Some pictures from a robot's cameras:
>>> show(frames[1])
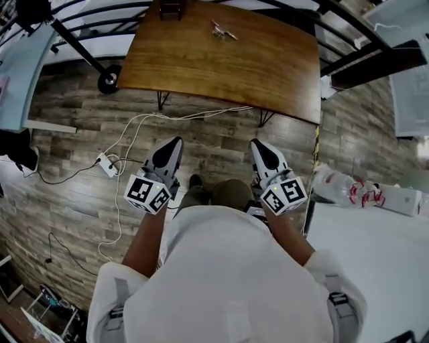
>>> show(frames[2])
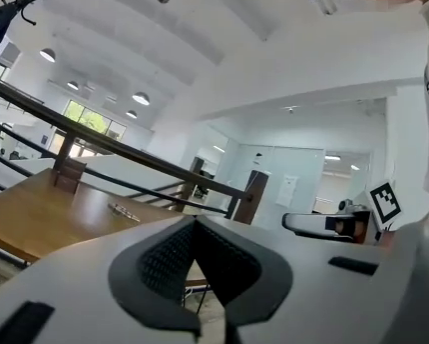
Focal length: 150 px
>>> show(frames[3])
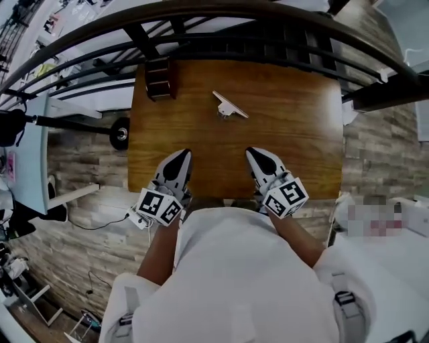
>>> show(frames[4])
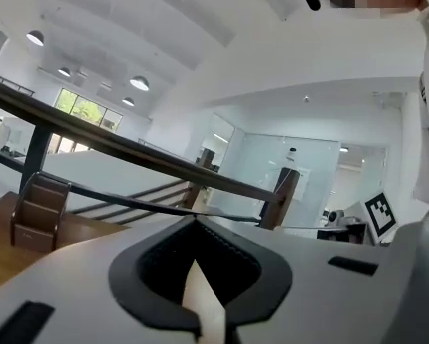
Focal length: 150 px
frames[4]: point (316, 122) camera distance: 2.92 m
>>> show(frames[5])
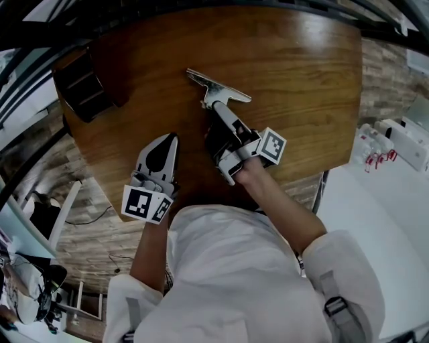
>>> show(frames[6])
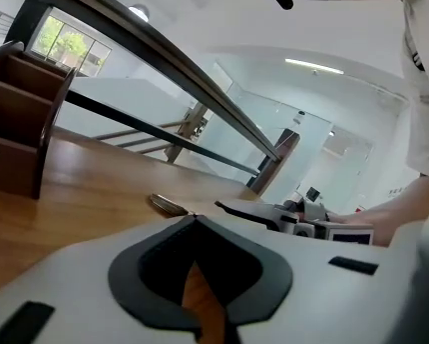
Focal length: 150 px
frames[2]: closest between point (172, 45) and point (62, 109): point (172, 45)
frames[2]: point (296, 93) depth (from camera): 1.43 m
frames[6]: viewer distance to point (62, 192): 0.13 m
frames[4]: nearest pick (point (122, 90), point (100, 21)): point (100, 21)
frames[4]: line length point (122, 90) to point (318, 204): 7.07 m
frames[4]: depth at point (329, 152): 2.76 m
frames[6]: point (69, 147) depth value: 0.20 m
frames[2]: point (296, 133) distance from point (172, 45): 3.80 m
